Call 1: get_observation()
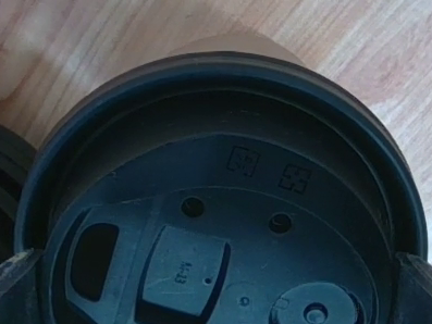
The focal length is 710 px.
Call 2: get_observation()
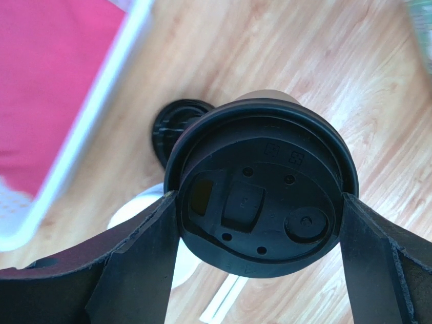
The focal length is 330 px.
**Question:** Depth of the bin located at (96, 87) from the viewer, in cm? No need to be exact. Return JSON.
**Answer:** {"result_cm": 35}

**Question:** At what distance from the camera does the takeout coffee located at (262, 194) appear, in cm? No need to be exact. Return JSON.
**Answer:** {"result_cm": 14}

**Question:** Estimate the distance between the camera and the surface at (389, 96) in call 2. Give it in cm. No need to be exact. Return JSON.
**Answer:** {"result_cm": 38}

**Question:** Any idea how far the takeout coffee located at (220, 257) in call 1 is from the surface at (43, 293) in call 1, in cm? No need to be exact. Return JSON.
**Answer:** {"result_cm": 4}

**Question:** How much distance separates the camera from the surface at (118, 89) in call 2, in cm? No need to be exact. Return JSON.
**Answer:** {"result_cm": 46}

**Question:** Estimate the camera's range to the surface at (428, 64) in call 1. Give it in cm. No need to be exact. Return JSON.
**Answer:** {"result_cm": 23}

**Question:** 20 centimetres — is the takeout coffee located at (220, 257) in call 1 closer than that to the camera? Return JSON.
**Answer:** {"result": true}

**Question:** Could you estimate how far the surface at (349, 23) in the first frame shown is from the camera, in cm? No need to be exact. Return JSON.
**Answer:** {"result_cm": 22}

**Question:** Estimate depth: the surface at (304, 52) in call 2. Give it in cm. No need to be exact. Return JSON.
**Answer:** {"result_cm": 40}

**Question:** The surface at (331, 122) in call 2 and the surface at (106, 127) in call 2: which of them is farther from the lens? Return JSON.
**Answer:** {"result": "surface at (106, 127) in call 2"}

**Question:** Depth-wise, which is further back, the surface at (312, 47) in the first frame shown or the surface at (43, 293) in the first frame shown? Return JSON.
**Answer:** {"result": "surface at (312, 47) in the first frame shown"}

